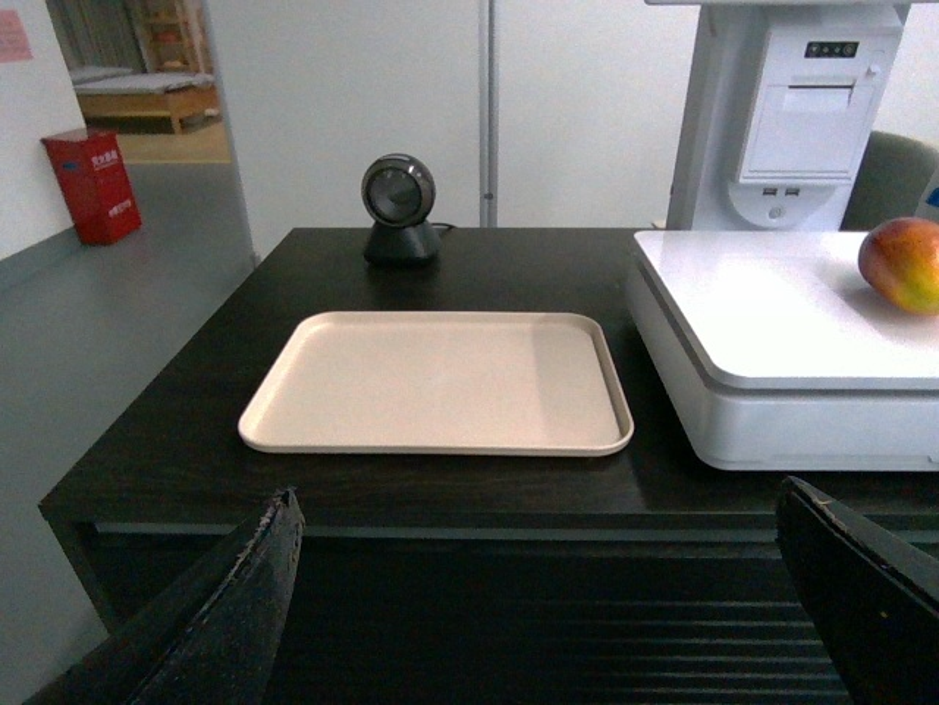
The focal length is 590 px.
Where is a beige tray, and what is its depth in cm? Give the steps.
Position in the image: (464, 382)
Edges: (263, 380), (620, 385)
Apparent span = √((620 − 263)² + (385 − 380)²) = 357 px
Actual span ≈ 30.3 cm
Distance = focal length × actual span / apparent span = 590 × 30.3 / 357 = 50.1 cm
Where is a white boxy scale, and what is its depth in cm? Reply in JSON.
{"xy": [760, 407], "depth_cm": 37.1}
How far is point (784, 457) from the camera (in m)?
0.39
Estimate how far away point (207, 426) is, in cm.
46.8
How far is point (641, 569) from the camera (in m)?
0.40
